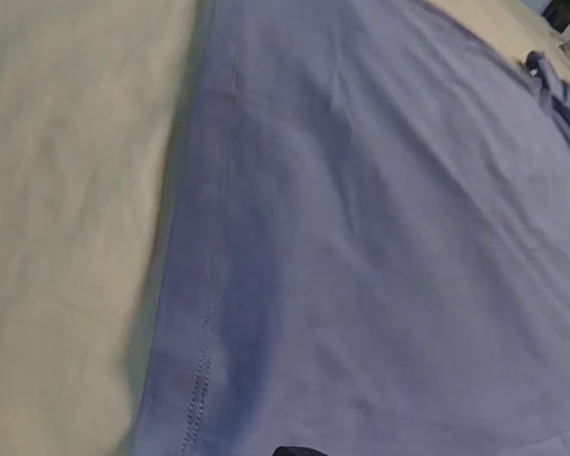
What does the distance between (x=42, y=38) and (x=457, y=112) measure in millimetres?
280

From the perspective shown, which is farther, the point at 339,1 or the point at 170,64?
the point at 339,1

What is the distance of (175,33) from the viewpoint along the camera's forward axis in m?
0.199

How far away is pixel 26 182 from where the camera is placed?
0.403ft

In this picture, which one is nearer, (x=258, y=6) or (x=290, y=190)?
(x=290, y=190)

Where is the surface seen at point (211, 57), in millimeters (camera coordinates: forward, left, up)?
(198, 33, 90)

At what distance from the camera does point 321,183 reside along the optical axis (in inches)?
7.14

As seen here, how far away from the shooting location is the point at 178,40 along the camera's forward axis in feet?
0.645

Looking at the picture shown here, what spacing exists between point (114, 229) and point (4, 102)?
0.080 metres

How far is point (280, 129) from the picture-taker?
0.186 m

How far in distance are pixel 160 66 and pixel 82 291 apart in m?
0.120

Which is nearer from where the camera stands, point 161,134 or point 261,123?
point 161,134

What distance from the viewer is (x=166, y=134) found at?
0.160 meters

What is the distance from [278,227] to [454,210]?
0.399 ft

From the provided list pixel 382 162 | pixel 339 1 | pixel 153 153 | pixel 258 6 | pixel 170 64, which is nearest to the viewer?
pixel 153 153

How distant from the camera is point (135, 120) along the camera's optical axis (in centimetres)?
15.7

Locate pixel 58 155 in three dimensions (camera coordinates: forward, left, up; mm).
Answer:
(134, 84, 30)

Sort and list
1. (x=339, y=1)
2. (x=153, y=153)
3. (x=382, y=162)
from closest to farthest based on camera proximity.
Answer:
(x=153, y=153), (x=382, y=162), (x=339, y=1)

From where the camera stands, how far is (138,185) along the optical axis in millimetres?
142

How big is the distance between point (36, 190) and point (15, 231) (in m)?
0.018

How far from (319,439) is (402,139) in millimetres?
166

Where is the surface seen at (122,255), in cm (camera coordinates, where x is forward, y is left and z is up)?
(12.7, 5.5, -0.9)

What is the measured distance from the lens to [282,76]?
0.210 metres
